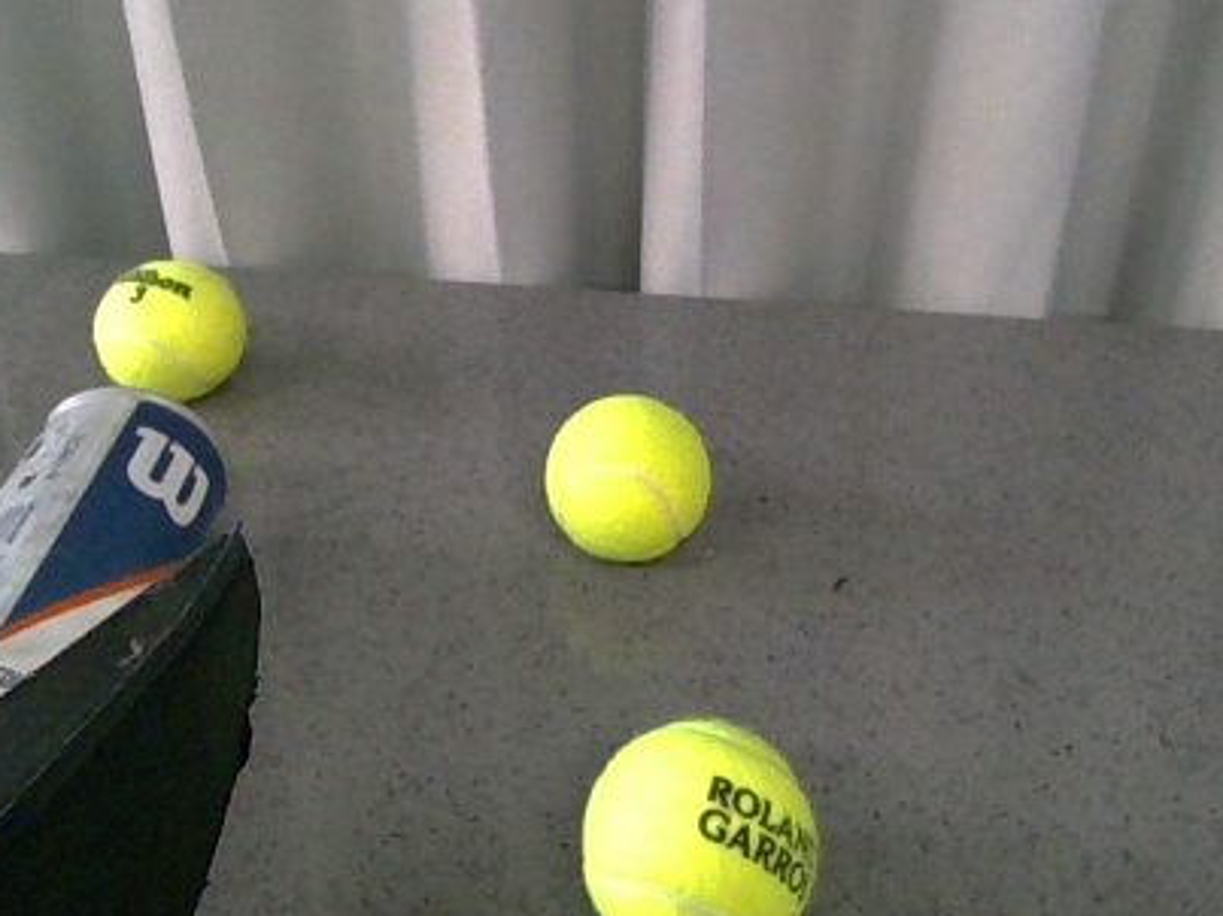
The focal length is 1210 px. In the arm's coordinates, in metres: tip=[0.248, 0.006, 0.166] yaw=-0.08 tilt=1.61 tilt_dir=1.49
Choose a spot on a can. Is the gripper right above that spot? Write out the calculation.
Can: at (22, 599)
Where the gripper would land: below the picture
Offset right in the picture ~ -0.208 m
Offset up in the picture ~ 0.211 m
Picture right, in the arm's axes = (cos(yaw), sin(yaw)) = (cos(-0.08), sin(-0.08)) = (0.997, -0.080)
Picture up, in the arm's axes = (-sin(yaw), cos(yaw)) = (0.080, 0.997)
Move = offset right * picture right + offset up * picture up = -0.208 * (0.997, -0.080) + 0.211 * (0.080, 0.997) = (-0.190, 0.227) m
Target = tip + move = (0.248, 0.006) + (-0.190, 0.227) = (0.058, 0.233) m
Length of the move = sqrt((-0.190)**2 + 0.227**2) = 0.296 m
Lined up (within 0.02 m)? 0.296 >= 0.02, so no
